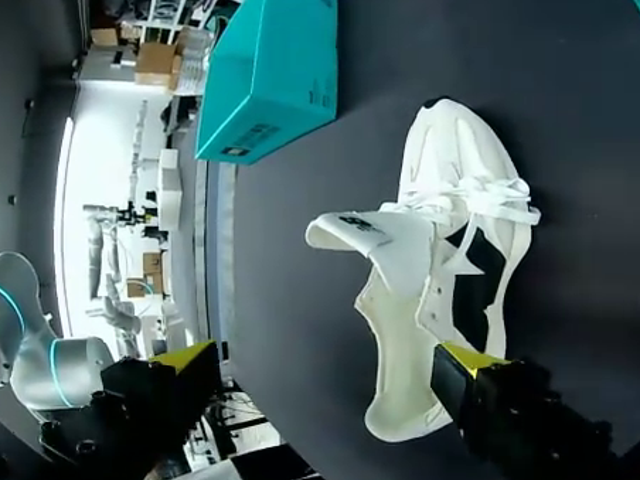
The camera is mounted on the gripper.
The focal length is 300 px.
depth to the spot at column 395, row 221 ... 178 mm
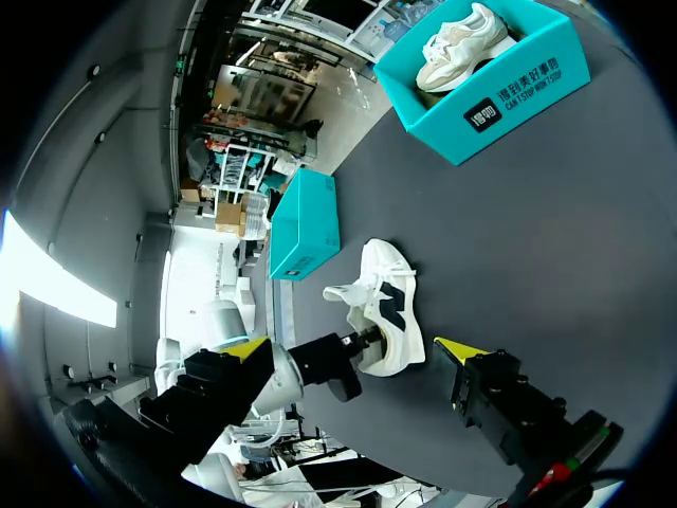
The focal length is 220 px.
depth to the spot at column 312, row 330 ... 819 mm
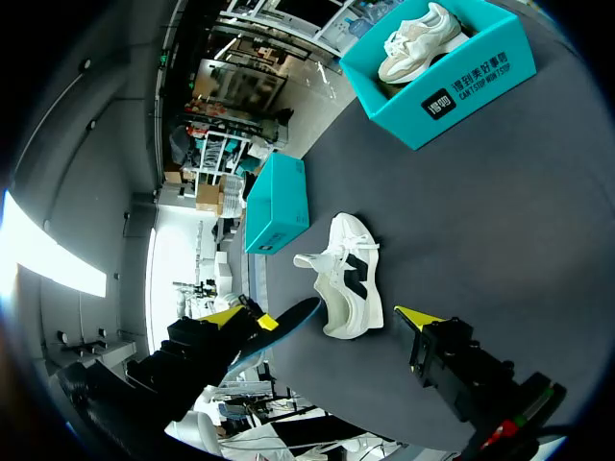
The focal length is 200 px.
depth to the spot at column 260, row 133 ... 2954 mm
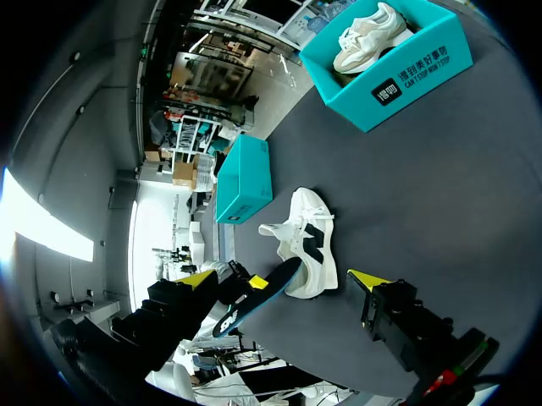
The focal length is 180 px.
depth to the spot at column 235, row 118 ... 2957 mm
